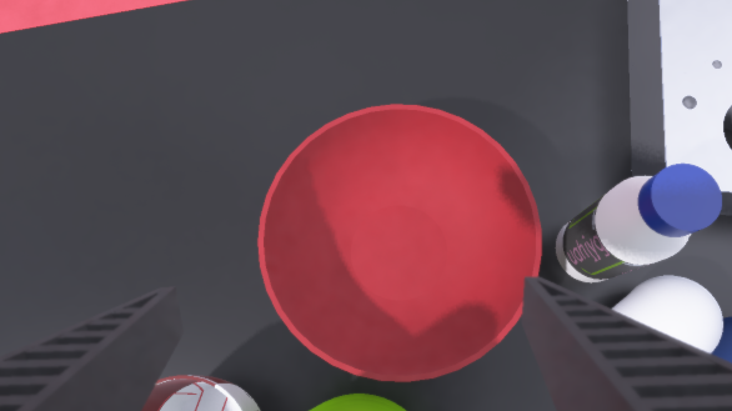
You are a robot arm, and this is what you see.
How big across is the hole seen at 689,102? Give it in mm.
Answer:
9 mm
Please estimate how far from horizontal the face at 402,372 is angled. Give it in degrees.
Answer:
73°
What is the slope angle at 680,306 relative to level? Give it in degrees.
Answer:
20°
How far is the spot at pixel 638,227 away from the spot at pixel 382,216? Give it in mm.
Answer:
154 mm
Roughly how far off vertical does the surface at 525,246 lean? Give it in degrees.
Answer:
17°
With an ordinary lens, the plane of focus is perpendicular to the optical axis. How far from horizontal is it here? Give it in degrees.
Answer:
16°
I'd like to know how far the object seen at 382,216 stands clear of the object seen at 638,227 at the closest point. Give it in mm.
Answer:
23 mm
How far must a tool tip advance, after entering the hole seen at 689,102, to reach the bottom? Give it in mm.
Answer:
7 mm
